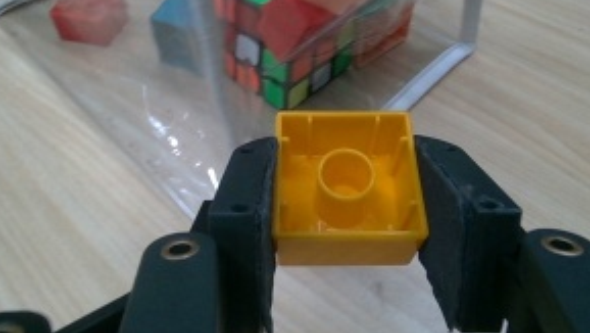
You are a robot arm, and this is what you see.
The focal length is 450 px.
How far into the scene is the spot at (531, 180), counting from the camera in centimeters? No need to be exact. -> Estimated at 21 centimeters.
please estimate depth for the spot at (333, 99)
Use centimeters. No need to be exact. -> The spot at (333, 99) sits about 24 centimeters away.
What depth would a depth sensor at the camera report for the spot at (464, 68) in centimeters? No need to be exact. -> 26 centimeters from the camera.
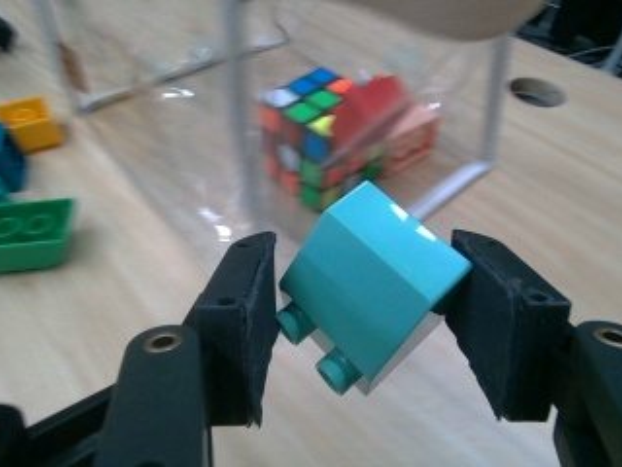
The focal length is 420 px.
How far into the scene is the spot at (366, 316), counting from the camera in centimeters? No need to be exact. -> Estimated at 9 centimeters.
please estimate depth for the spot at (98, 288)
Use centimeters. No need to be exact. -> The spot at (98, 288) sits about 23 centimeters away.
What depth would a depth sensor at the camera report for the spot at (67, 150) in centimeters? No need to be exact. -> 30 centimeters from the camera.
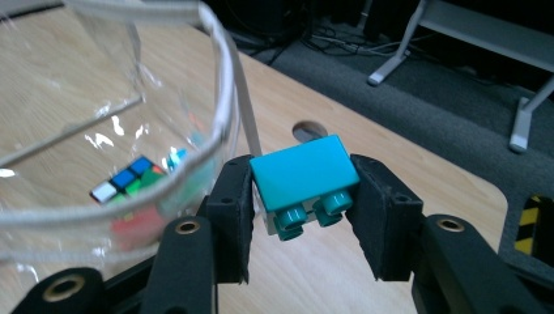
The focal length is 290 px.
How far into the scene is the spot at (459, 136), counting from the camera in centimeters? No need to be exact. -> Estimated at 137 centimeters.
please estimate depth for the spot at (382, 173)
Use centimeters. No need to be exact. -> The spot at (382, 173) sits about 8 centimeters away.
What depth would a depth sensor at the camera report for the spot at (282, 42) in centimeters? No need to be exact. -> 172 centimeters from the camera.
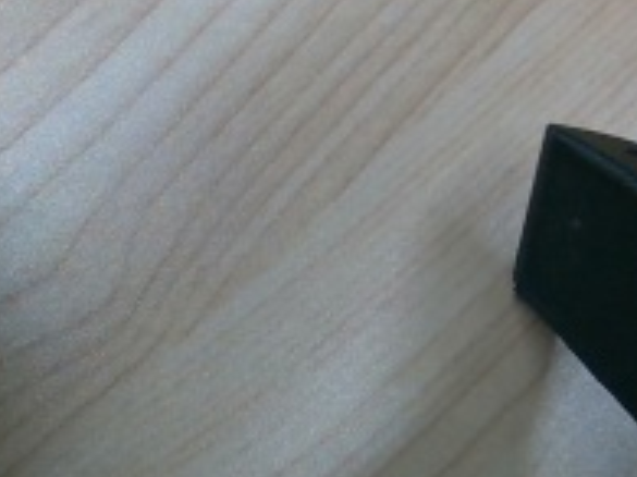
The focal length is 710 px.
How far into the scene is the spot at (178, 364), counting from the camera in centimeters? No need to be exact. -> Estimated at 9 centimeters.
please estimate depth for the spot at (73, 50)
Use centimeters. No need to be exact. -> The spot at (73, 50) sits about 11 centimeters away.
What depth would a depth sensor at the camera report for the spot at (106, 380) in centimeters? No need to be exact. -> 9 centimeters from the camera.
